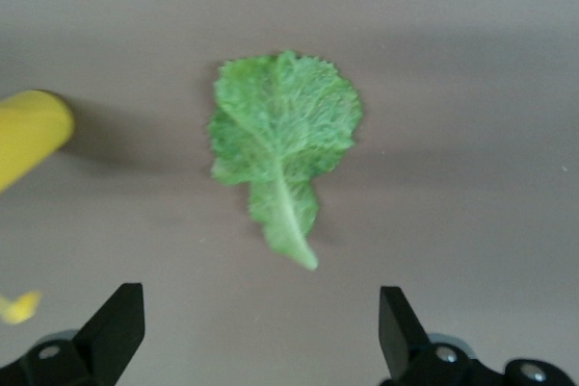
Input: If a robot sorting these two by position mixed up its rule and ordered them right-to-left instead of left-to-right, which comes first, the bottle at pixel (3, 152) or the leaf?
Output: The leaf.
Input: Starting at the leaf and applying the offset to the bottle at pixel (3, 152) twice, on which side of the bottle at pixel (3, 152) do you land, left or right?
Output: Left.
